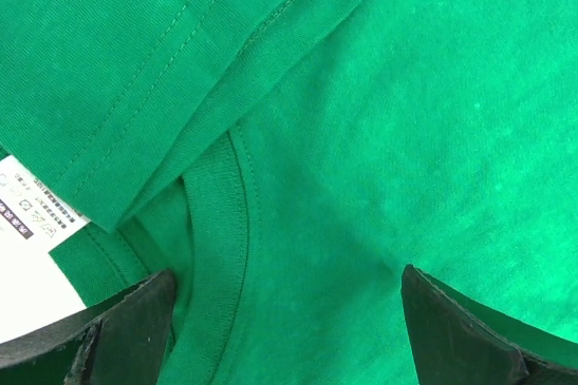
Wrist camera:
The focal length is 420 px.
(1) How far must I translate sideways so my jaws align with the white care label at <23, 208>?
Solution: Approximately 3.5 inches to the left.
(2) Given the gripper's current pointing direction, how far ahead of the fingertips is the white care label at <23, 208>?
Solution: The white care label at <23, 208>: 0.6 inches.
